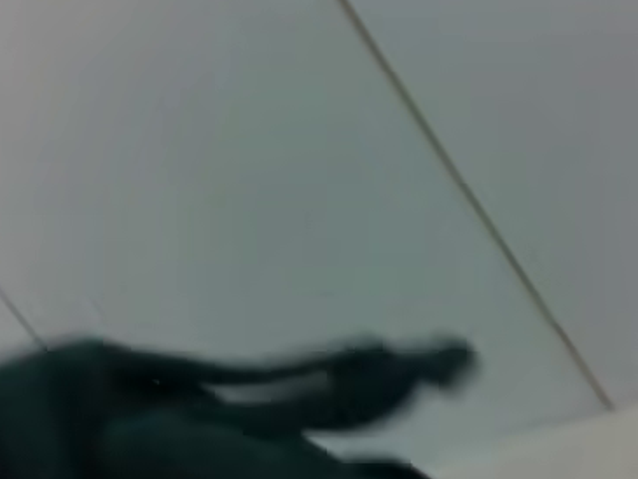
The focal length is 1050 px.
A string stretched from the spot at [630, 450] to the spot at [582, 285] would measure 0.08 m.
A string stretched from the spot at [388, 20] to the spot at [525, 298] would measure 0.15 m.
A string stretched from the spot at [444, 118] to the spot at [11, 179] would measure 0.30 m.
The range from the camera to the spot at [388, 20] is 0.47 m.
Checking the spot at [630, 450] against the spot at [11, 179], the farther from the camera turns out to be the spot at [11, 179].
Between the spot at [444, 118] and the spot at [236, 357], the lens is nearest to the spot at [444, 118].
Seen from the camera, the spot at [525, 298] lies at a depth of 0.51 m.
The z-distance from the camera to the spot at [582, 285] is 0.49 m.
